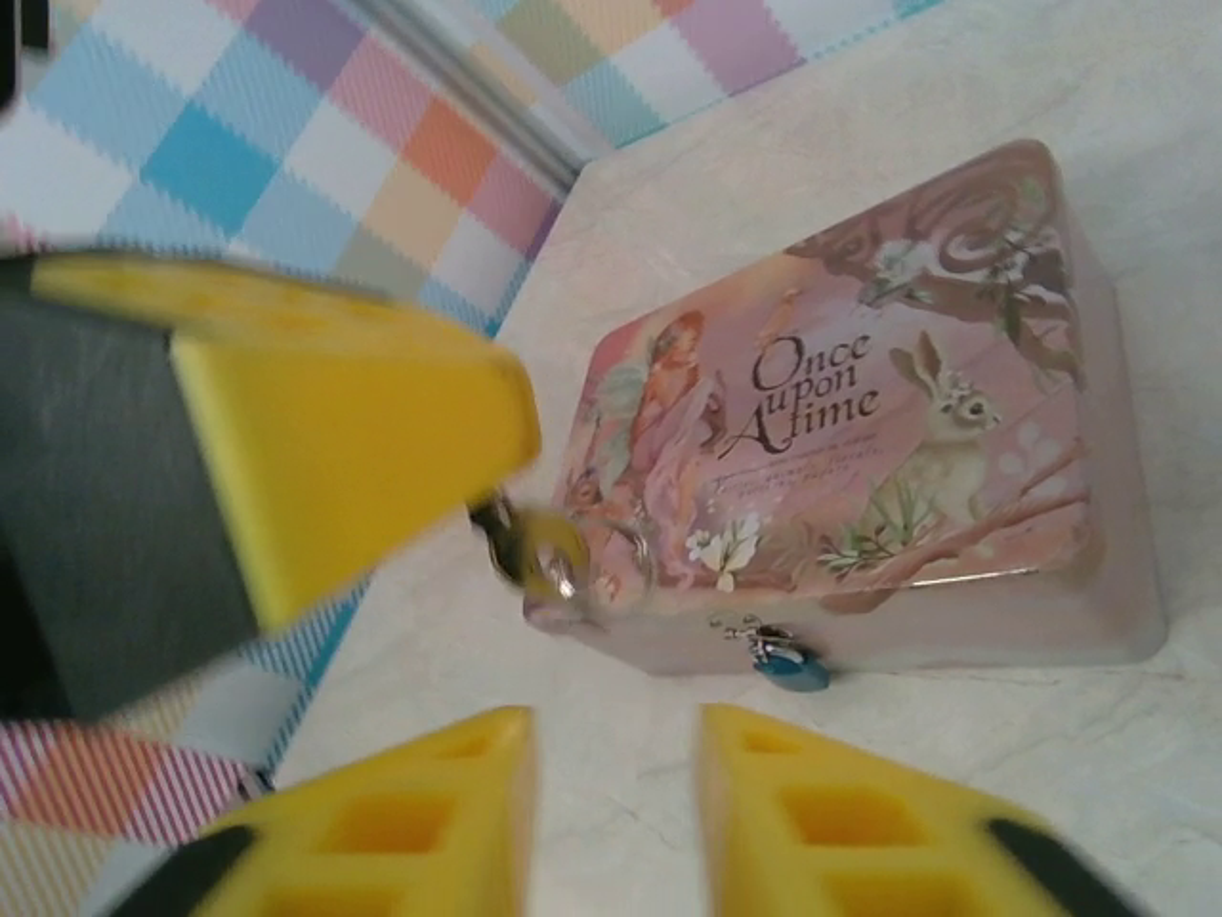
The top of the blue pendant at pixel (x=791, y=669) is 48 mm above the table.
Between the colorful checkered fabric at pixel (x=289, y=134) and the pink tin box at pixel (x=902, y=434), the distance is 687 mm.
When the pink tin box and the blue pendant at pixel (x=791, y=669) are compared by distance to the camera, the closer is the pink tin box.
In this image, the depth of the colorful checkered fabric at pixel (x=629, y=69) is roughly 717 mm.
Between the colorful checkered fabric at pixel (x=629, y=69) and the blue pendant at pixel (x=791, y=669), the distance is 624 mm.
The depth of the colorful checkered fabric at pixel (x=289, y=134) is 719 mm.
